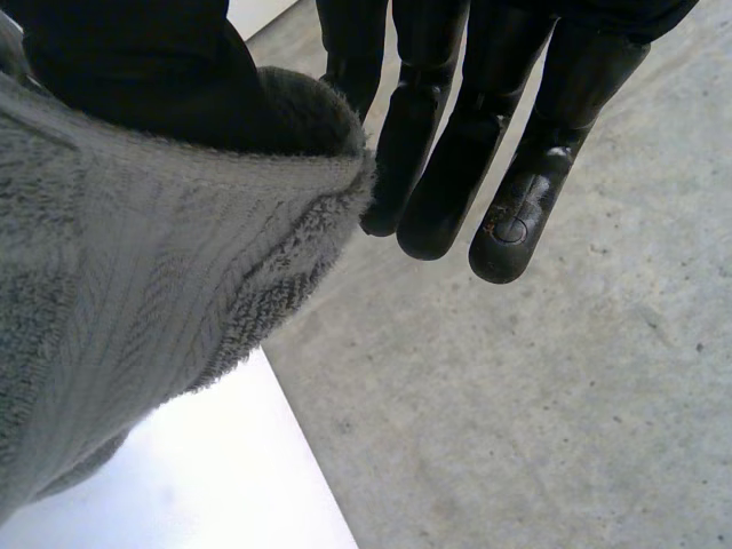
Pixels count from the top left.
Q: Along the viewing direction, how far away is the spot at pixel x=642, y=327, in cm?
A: 65.2 centimeters.
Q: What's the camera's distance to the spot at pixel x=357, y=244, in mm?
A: 803 millimeters.
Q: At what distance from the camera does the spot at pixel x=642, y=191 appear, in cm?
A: 68.3 centimeters.
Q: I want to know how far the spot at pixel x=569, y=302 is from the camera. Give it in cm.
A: 68.7 centimeters.
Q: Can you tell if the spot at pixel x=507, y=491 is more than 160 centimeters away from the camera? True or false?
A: False.
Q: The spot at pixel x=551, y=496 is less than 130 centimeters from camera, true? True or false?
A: True.
